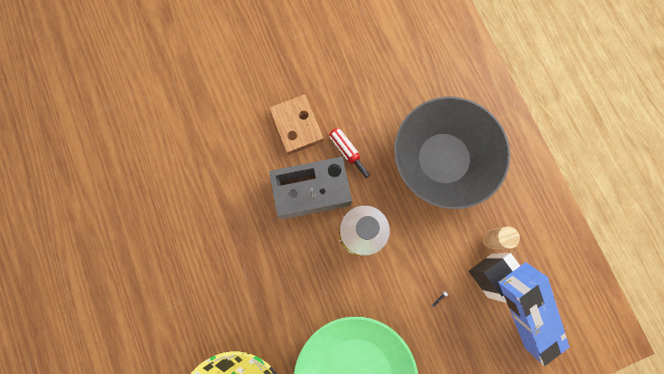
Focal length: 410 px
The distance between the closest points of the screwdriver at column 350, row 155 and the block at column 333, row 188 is 0.009 metres.
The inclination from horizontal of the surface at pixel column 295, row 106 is 1 degree.
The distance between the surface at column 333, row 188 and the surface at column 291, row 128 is 0.137 metres.
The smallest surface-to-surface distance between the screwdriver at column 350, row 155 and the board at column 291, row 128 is 0.011 metres.
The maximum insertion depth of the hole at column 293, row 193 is 0.006 metres.
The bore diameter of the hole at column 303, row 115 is 0.016 metres.
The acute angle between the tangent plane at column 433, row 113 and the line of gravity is 45 degrees.
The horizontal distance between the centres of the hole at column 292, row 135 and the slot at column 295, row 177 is 0.079 metres.
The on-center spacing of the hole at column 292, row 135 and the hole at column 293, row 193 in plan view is 0.106 metres.
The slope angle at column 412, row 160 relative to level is 44 degrees.
